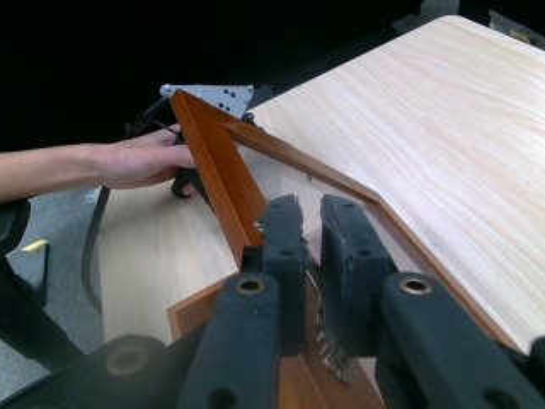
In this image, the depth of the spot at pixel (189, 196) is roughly 47 centimeters.
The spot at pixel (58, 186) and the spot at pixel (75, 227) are 128 centimeters apart.
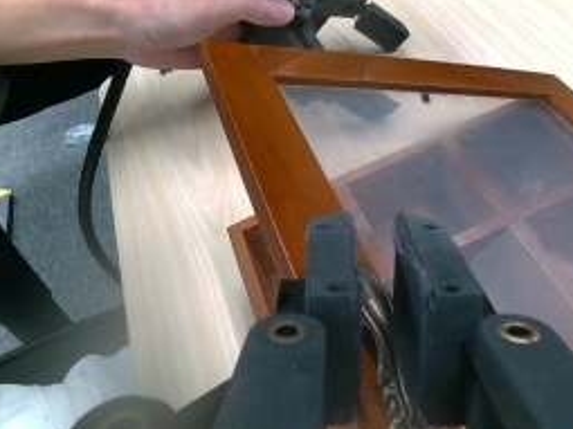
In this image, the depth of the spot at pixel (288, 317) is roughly 7 centimeters.
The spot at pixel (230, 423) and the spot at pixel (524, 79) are 30 centimeters apart.
